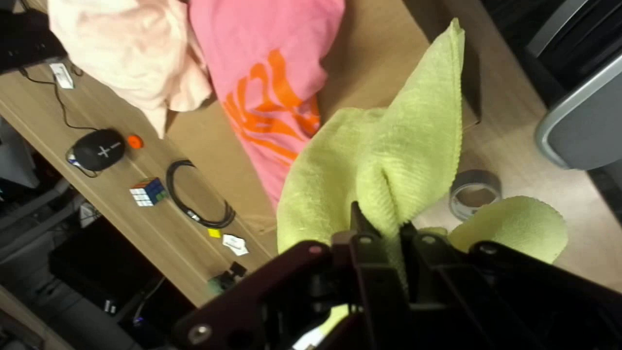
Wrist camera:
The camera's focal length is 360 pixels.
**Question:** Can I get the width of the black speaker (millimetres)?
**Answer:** A gripper closing on the black speaker needs an opening of about 98 mm.

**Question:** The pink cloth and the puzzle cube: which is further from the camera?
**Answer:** Of the pink cloth and the puzzle cube, the camera is farther from the puzzle cube.

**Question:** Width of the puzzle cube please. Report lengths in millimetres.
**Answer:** Edge to edge, the puzzle cube spans 87 mm.

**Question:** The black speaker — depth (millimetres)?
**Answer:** The z-distance from the camera to the black speaker is 902 mm.

